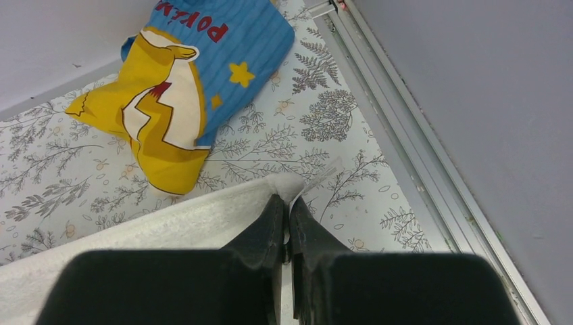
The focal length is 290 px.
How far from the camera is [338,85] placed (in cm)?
31.8

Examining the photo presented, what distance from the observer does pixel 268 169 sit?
0.990 feet

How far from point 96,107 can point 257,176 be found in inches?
6.92

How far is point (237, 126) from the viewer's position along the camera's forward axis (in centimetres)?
32.3

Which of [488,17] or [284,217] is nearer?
[284,217]

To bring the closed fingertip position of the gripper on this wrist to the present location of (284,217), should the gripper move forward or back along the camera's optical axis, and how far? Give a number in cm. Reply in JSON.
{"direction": "back", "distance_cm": 3.7}

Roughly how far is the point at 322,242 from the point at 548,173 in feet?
0.68

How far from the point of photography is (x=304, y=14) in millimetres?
357

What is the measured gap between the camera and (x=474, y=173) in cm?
28.0

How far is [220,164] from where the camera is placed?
31.2 cm

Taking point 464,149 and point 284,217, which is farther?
point 464,149

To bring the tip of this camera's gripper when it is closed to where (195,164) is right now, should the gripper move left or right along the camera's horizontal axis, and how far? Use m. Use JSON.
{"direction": "left", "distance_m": 0.093}

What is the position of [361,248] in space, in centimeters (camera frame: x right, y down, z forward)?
(6.5, 7.4, 26.3)

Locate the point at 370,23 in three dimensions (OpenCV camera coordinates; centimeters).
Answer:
(9.9, -17.3, 35.3)

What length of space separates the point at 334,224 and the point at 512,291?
0.568 ft

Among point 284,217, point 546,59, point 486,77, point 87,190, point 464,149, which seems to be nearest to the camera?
point 284,217

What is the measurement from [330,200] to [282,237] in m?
0.19

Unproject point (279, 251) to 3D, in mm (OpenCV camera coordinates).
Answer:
(-3, 24, 84)

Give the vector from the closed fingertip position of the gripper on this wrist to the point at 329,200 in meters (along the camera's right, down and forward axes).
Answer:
(0.039, 0.015, 0.132)

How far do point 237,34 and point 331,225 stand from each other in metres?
0.21

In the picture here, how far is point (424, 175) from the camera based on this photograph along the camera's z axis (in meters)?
0.29

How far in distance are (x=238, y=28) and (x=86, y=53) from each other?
0.23m

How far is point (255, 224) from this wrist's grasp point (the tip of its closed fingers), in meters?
0.05

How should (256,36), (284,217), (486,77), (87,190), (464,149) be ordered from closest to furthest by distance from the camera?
(284,217)
(486,77)
(464,149)
(256,36)
(87,190)

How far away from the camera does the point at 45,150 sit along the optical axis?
35.9 centimetres

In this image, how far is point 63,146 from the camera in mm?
356
